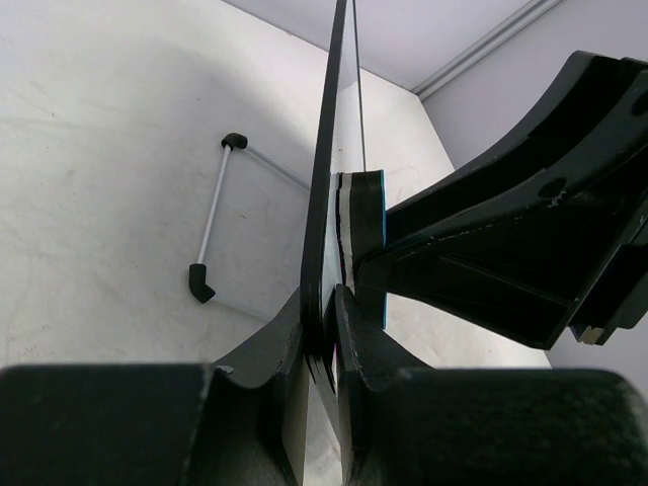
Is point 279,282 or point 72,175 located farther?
point 279,282

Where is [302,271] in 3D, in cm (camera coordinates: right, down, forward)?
(-0.7, 0.6, 11.0)

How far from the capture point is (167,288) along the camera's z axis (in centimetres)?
24.6

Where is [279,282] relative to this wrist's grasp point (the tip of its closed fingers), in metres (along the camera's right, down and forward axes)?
(-0.036, 0.010, 0.168)

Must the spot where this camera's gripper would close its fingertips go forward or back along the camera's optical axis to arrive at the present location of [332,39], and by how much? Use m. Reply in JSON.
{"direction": "forward", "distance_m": 0.049}

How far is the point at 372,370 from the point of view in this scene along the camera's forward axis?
73 millimetres

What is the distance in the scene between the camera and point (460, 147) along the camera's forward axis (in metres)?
0.840

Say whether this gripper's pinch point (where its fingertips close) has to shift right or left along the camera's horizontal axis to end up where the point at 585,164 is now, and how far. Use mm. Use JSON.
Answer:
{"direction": "right", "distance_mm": 85}

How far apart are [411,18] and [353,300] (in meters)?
0.658

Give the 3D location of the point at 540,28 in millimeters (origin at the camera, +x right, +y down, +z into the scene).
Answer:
(398, -412, 733)

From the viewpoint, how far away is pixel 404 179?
0.591 m

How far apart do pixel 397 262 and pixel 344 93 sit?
0.098 metres

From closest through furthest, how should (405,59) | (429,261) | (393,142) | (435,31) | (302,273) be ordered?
1. (302,273)
2. (429,261)
3. (393,142)
4. (435,31)
5. (405,59)

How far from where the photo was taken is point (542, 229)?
13.8 cm

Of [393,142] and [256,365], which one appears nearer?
[256,365]

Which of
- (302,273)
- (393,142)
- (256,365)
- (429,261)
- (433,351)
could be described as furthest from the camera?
(393,142)

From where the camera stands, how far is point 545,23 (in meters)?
0.728

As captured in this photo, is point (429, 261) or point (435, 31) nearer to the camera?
point (429, 261)

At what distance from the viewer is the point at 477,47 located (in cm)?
78.3

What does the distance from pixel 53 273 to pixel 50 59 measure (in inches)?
5.98

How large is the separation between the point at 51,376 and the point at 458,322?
0.520 metres

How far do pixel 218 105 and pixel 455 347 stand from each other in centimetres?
37.3

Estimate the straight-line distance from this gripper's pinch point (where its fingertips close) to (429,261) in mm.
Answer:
46

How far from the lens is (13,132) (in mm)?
220

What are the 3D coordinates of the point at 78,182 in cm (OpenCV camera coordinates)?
(-14.8, -4.0, 23.5)

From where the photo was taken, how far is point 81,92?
262 millimetres
